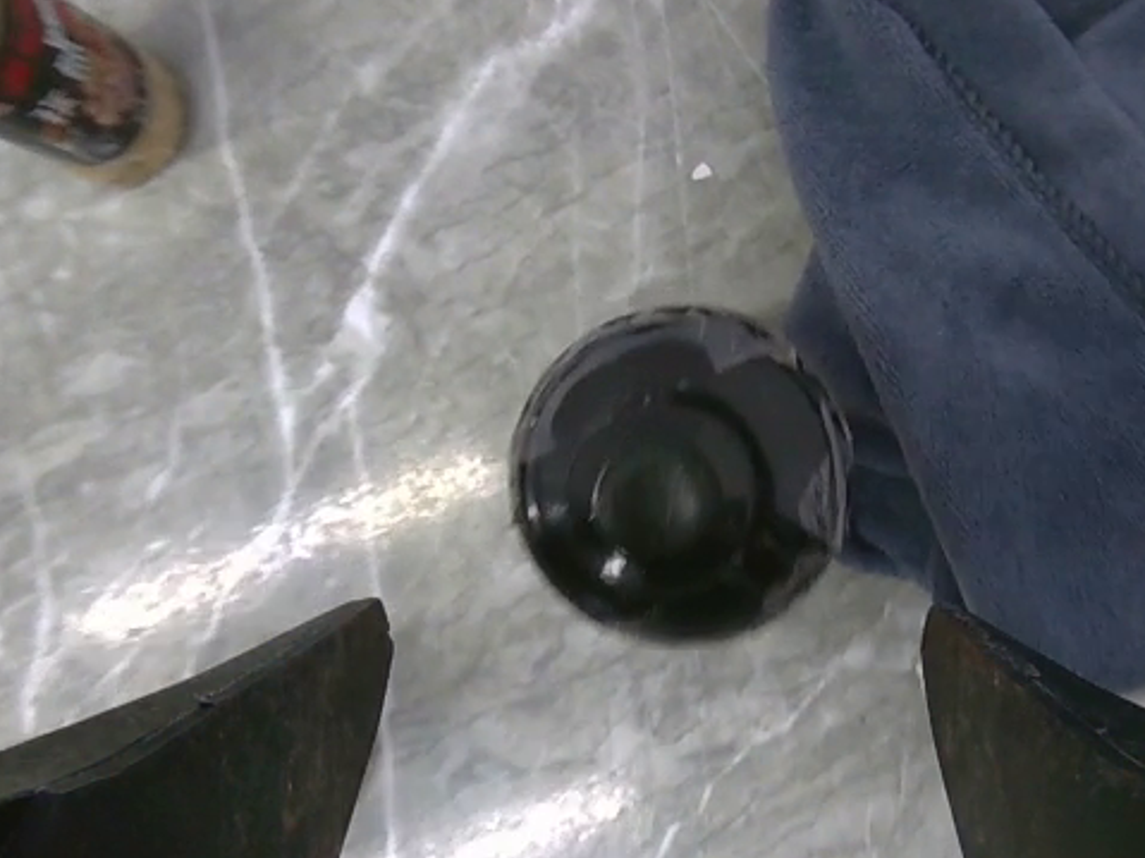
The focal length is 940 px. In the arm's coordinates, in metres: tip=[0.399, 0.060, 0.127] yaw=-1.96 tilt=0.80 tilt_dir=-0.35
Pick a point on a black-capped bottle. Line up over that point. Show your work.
Black-capped bottle: pixel (677, 469)
Where the gripper would land: (648, 628)
Gap right in the image ~ 0.005 m
Gap up in the image ~ 0.026 m
Image right, in the arm's axes = (cos(yaw), sin(yaw)) = (cos(-1.96), sin(-1.96)) = (-0.379, -0.925)
Image up, in the arm's axes = (-sin(yaw), cos(yaw)) = (0.925, -0.379)
Move = gap right * image right + gap up * image up = 0.005 * (-0.379, -0.925) + 0.026 * (0.925, -0.379) = (0.022, -0.014) m
Goal = tip + move = (0.399, 0.060) + (0.022, -0.014) = (0.421, 0.046) m
Distance to move = sqrt(0.022**2 + (-0.014)**2) = 0.026 m
Lined up before moving (within 0.02 m)? 0.026 >= 0.02, so no
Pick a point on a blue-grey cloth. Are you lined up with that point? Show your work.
Blue-grey cloth: pixel (1098, 254)
Where the gripper would land: (648, 628)
Gap right in the image ~ 0.096 m
Gap up in the image ~ 0.072 m
Image right, in the arm's axes = (cos(yaw), sin(yaw)) = (cos(-1.96), sin(-1.96)) = (-0.379, -0.925)
Image up, in the arm's axes = (-sin(yaw), cos(yaw)) = (0.925, -0.379)
Move = gap right * image right + gap up * image up = 0.096 * (-0.379, -0.925) + 0.072 * (0.925, -0.379) = (0.030, -0.116) m
Goal = tip + move = (0.399, 0.060) + (0.030, -0.116) = (0.429, -0.056) m
Distance to move = sqrt(0.030**2 + (-0.116)**2) = 0.120 m
Lined up (within 0.02 m)? 0.120 >= 0.02, so no
